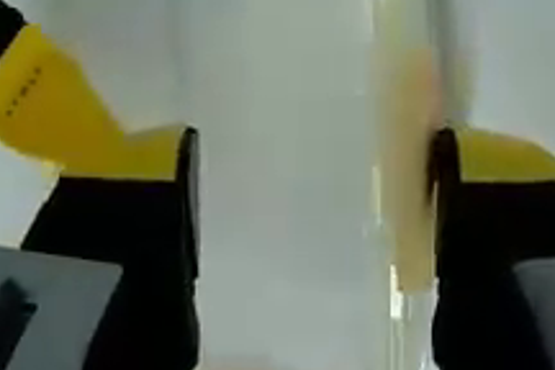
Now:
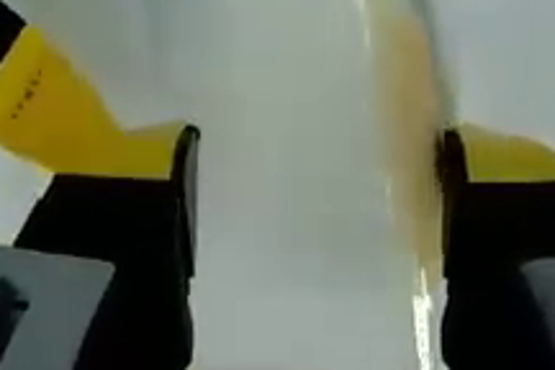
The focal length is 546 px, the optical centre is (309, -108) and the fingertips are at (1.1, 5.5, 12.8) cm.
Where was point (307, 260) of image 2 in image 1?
[300, 258]
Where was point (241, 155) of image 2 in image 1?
[244, 155]
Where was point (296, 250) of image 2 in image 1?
[291, 247]
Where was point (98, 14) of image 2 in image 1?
[112, 5]
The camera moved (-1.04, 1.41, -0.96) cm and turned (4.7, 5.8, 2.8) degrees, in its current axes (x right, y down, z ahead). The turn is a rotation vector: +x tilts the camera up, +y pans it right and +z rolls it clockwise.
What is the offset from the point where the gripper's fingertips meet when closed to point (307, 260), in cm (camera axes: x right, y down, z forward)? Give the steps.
Match in image 1: (300, 258)
Lens distortion: noticeable, but triangulation still works here
Corrected for the turn = (300, 258) rotated by (-4.7, -5.8, -2.8) degrees = (262, 330)
Parallax in y = 330 − 260 = 70 px
Pixels from centre = 330 − (-108) = 438 px
Depth = (focal length × move down − pixels from centre × move ahead) / parallax = (546 × 1.41 − 438 × (-0.96)) / 70 = (769.86 − (-420.48)) / 70 = 1190.34 / 70 = 17.0 cm
Right of the camera ≈ -0.1 cm
Down from the camera ≈ 13.8 cm
Offset = (right, down, depth) − fingertips = (-0.1, 13.8, 17.0) − (1.1, 5.5, 12.8) = (-1.2, 8.3, 4.2) cm
Between the fingers? no
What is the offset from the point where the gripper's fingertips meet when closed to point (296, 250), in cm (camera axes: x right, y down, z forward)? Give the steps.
Match in image 1: (291, 247)
Lens distortion: noticeable, but triangulation still works here
Corrected for the turn = (291, 247) rotated by (-4.7, -5.8, -2.8) degrees = (252, 319)
Parallax in y = 319 − 250 = 69 px
Pixels from centre = 319 − (-108) = 427 px
Depth = (focal length × move down − pixels from centre × move ahead) / parallax = (546 × 1.41 − 427 × (-0.96)) / 69 = (769.86 − (-409.92)) / 69 = 1179.78 / 69 = 17.1 cm
Right of the camera ≈ -0.5 cm
Down from the camera ≈ 13.3 cm
Offset = (right, down, depth) − fingertips = (-0.5, 13.3, 17.1) − (1.1, 5.5, 12.8) = (-1.6, 7.8, 4.3) cm
Between the fingers? no
